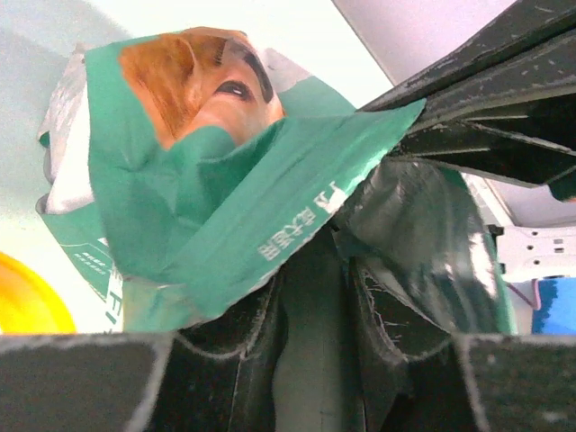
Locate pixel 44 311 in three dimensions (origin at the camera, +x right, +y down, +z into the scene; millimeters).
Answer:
(-187, 75, 319)

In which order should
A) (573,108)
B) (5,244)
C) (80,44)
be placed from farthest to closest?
(80,44) > (5,244) > (573,108)

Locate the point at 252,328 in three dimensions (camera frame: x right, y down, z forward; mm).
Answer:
(-7, 23, 80)

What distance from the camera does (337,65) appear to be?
0.580 meters

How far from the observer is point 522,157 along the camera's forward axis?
0.138m

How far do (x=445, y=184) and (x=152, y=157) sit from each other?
9.7 cm

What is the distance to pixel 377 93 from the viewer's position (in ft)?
2.046

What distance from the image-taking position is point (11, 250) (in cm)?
32.8

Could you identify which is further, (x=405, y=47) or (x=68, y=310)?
(x=405, y=47)

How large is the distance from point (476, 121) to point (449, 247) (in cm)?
4.2

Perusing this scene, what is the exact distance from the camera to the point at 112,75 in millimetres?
136

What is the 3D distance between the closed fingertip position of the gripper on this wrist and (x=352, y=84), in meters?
0.503

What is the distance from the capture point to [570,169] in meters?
0.129

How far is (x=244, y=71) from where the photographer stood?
0.152 metres

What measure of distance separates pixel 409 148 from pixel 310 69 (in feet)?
1.503

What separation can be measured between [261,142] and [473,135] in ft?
0.239

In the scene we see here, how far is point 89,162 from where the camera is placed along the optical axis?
11.8 centimetres

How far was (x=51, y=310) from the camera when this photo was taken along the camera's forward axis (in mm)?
325

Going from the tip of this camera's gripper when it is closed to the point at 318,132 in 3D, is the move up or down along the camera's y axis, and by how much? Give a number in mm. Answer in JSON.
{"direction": "up", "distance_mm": 41}

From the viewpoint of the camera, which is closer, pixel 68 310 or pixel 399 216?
pixel 399 216

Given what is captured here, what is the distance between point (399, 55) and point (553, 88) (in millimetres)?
651

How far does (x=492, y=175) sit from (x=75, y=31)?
403 mm

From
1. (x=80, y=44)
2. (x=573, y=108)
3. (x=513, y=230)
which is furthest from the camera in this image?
(x=513, y=230)

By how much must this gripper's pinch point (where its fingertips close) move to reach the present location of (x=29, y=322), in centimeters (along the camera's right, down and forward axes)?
(-20.0, 6.0, 15.1)

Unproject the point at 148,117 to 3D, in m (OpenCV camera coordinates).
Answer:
(-0.046, -0.033, 0.133)

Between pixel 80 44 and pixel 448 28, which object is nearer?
pixel 80 44

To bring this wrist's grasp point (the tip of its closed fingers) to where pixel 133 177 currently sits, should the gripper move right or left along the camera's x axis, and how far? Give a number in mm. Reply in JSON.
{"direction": "left", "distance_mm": 58}
